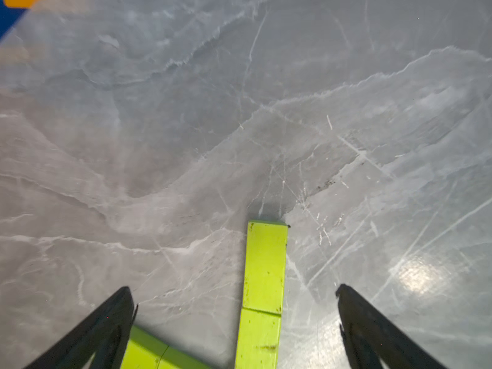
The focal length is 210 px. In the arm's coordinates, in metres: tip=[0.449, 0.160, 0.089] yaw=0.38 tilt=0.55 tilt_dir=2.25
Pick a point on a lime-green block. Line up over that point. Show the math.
Lime-green block: at (267, 235)
Where the gripper would land: (251, 256)
Error right in the picture ~ 0.012 m
Error up in the picture ~ 0.017 m
Picture right, in the arm's axes = (cos(yaw), sin(yaw)) = (cos(0.38), sin(0.38)) = (0.929, 0.371)
Picture up, in the arm's axes = (-sin(yaw), cos(yaw)) = (-0.371, 0.929)
Move = error right * picture right + error up * picture up = 0.012 * (0.929, 0.371) + 0.017 * (-0.371, 0.929) = (0.005, 0.020) m
Goal = tip + move = (0.449, 0.160) + (0.005, 0.020) = (0.454, 0.180) m
Length of the move = sqrt(0.005**2 + 0.020**2) = 0.021 m
Lined up to begin with (within 0.02 m)? 0.021 >= 0.02, so no
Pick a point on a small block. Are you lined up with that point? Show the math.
Small block: at (146, 349)
Where the gripper would land: (251, 256)
Error right in the picture ~ -0.085 m
Error up in the picture ~ -0.074 m
Picture right, in the arm's axes = (cos(yaw), sin(yaw)) = (cos(0.38), sin(0.38)) = (0.929, 0.371)
Picture up, in the arm's axes = (-sin(yaw), cos(yaw)) = (-0.371, 0.929)
Move = error right * picture right + error up * picture up = -0.085 * (0.929, 0.371) + (-0.074) * (-0.371, 0.929) = (-0.052, -0.100) m
Goal = tip + move = (0.449, 0.160) + (-0.052, -0.100) = (0.397, 0.060) m
Length of the move = sqrt((-0.052)**2 + (-0.100)**2) = 0.113 m
Lined up (within 0.02 m)? 0.113 >= 0.02, so no
